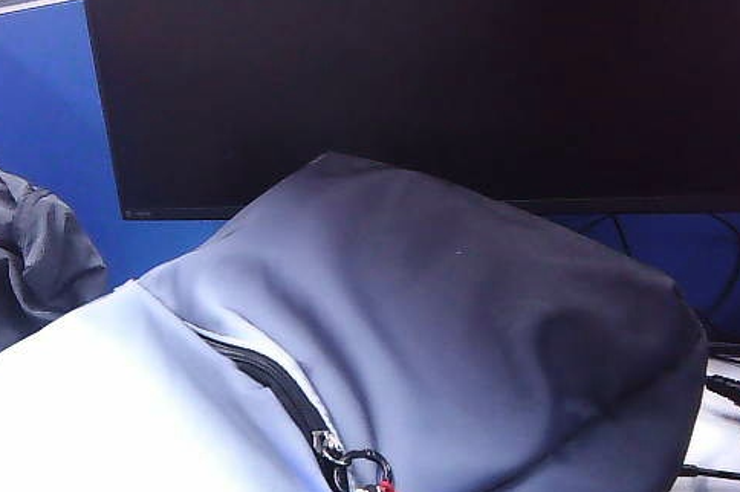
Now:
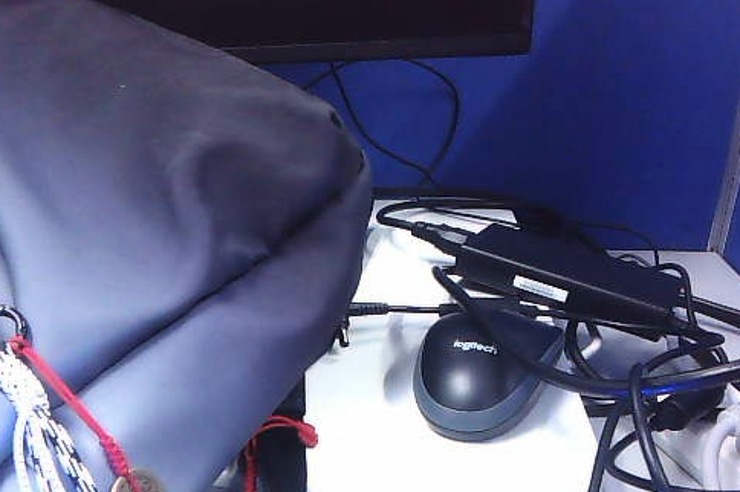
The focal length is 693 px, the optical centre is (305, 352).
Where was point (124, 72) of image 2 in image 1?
[460, 240]
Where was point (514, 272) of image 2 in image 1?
out of view
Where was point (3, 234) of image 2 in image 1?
[364, 384]
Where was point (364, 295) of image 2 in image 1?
hidden
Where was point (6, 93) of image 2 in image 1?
[359, 257]
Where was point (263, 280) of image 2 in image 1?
[598, 444]
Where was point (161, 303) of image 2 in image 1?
[505, 460]
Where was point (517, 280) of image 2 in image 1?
out of view
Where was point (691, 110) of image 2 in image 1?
out of view
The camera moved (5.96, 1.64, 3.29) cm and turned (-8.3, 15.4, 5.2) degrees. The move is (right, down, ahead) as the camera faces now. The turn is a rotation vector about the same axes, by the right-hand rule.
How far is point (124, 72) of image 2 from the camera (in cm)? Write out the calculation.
Match in image 1: (460, 240)
Lens distortion: small
Corrected for the turn = (460, 240) rotated by (8.3, -15.4, -5.2) degrees = (258, 131)
Parallax in x = 258 - 124 = 134 px
Pixels from centre = 258 - 305 = -47 px
Depth = (focal length * move right - pixels from centre * move ahead) / parallax = (693 * 5.96 - (-47) * 3.29) / 134 = (4130.28 - (-154.63)) / 134 = 4284.91 / 134 = 32.0 cm
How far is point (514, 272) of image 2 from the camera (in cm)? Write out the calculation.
Match in image 1: out of view, so can't triangulate
Depth by eye ~ 43.5 cm
